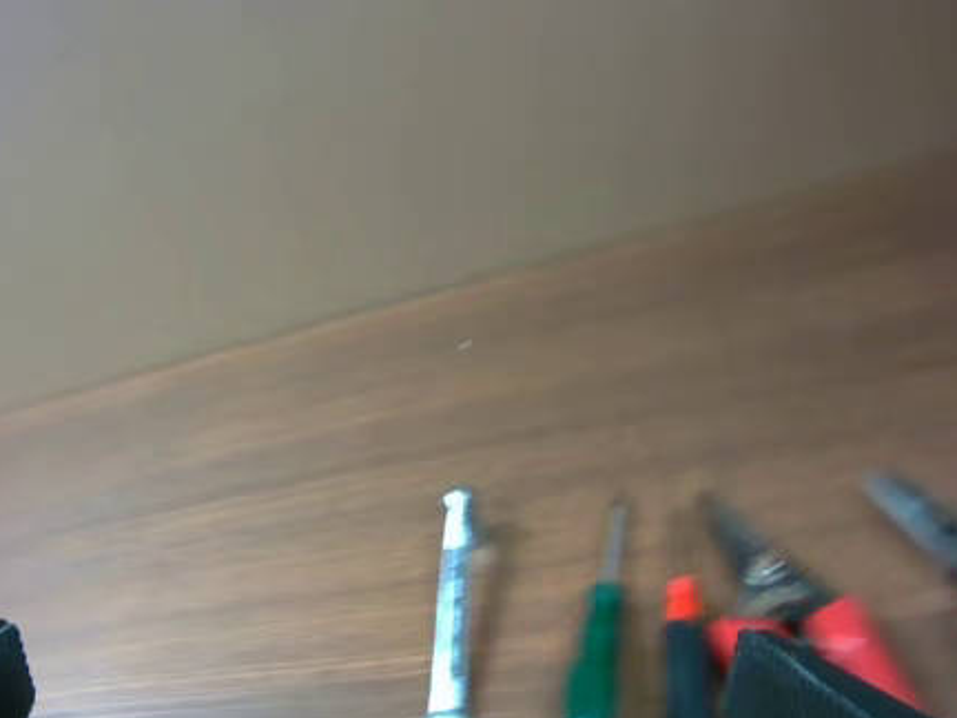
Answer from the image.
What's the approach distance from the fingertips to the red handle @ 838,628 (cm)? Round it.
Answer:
12 centimetres
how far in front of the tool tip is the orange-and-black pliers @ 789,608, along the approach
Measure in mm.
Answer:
139 millimetres
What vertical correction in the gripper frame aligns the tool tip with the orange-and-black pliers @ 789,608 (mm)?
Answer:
112 millimetres down
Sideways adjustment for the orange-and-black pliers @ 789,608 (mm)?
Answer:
154 millimetres right
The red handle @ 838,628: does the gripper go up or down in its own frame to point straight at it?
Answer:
down
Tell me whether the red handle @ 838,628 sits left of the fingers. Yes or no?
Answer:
no
